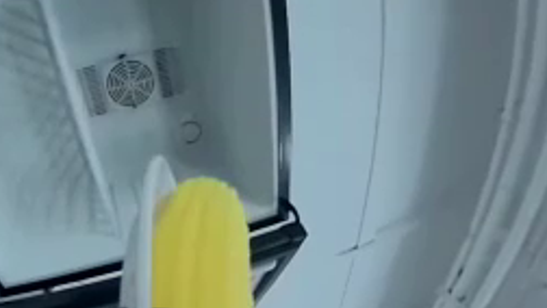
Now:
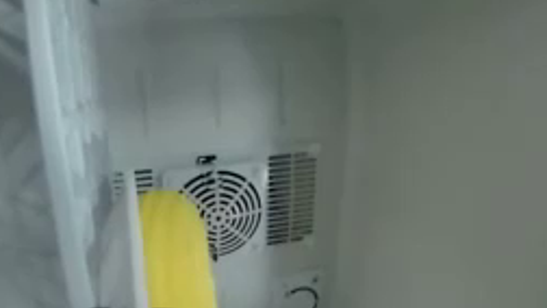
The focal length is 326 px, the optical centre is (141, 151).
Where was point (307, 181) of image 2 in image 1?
[177, 61]
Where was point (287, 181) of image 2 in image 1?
[167, 62]
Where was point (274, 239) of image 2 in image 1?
[166, 94]
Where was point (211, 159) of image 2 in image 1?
[123, 56]
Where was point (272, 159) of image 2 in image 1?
[156, 51]
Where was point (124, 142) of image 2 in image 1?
[75, 54]
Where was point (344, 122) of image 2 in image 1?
[192, 27]
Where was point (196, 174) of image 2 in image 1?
[116, 64]
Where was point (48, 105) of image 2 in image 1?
[54, 37]
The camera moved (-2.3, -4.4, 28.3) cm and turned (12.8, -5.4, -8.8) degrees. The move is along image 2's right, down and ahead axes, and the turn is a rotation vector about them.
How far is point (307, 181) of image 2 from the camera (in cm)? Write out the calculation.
Same point in image 1: (177, 61)
Lens distortion: too large to triangulate
Estimated depth ≈ 27.4 cm
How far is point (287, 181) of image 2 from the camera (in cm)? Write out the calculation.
Same point in image 1: (167, 62)
Lens distortion: too large to triangulate
Estimated depth ≈ 27.4 cm
